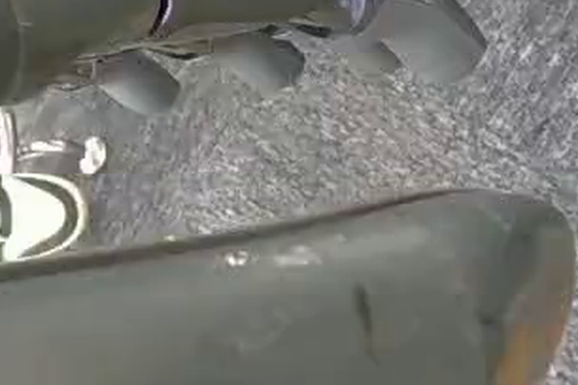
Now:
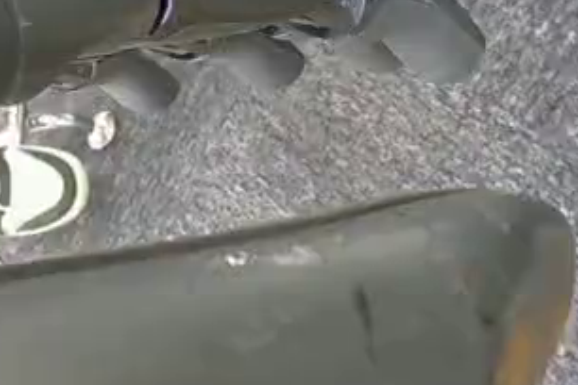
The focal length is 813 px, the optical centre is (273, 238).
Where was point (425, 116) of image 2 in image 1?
[414, 139]
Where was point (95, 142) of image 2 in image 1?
[86, 168]
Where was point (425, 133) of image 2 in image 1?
[414, 156]
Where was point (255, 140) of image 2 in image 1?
[246, 164]
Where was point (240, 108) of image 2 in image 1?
[230, 132]
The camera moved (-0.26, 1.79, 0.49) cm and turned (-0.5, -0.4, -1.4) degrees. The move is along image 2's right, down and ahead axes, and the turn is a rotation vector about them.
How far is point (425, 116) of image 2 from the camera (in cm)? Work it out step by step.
Same point in image 1: (414, 139)
Lens distortion: small
With the camera's turn undone = (414, 139) rotated by (0.5, 0.4, 1.4) degrees = (422, 135)
Parallax in y = 135 - 116 = 19 px
Pixels from centre = 135 - 238 = -103 px
Depth = (focal length × move down - pixels from centre × move ahead) / parallax = (813 × 1.79 - (-103) × 0.49) / 19 = (1455.27 - (-50.47)) / 19 = 1505.74 / 19 = 79.2 cm
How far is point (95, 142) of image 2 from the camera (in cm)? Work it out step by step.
Same point in image 1: (86, 168)
Lens distortion: small
With the camera's turn undone = (86, 168) rotated by (0.5, 0.4, 1.4) degrees = (94, 156)
Parallax in y = 156 - 142 = 14 px
Pixels from centre = 156 - 238 = -82 px
Depth = (focal length × move down - pixels from centre × move ahead) / parallax = (813 × 1.79 - (-82) × 0.49) / 14 = (1455.27 - (-40.18)) / 14 = 1495.45 / 14 = 106.8 cm
